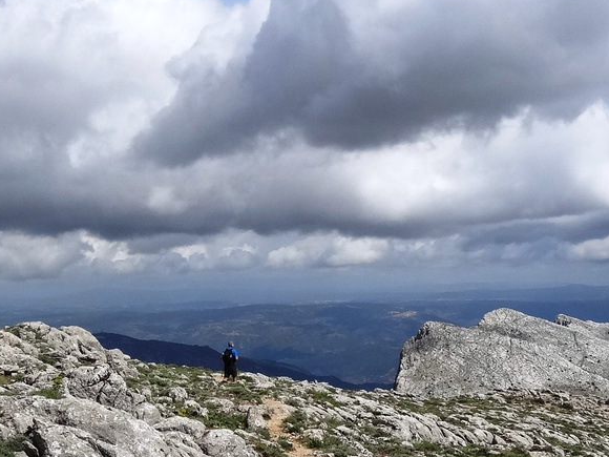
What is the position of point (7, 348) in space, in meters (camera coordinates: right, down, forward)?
(-17.14, 7.27, 42.22)

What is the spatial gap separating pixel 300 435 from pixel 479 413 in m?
24.2

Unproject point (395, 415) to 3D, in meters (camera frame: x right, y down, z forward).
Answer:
(6.45, 12.98, 45.81)

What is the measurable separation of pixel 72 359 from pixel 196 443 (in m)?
17.2

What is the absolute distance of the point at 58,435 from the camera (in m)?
22.4

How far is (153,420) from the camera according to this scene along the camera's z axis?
3093 centimetres

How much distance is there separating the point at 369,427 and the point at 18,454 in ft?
85.9

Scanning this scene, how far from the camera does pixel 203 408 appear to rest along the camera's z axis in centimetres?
4084

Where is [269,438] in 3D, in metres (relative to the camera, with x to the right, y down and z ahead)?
(-1.66, 11.52, 36.97)

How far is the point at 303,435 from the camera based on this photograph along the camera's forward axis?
38.6m

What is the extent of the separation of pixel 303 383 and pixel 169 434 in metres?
27.7

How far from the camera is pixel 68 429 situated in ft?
75.8

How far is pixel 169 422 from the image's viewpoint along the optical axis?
3072 centimetres

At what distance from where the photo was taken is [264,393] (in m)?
47.9

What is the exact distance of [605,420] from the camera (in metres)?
64.8

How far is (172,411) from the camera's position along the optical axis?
37.4 metres

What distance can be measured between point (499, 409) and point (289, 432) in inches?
1166

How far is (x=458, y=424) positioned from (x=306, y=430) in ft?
49.4
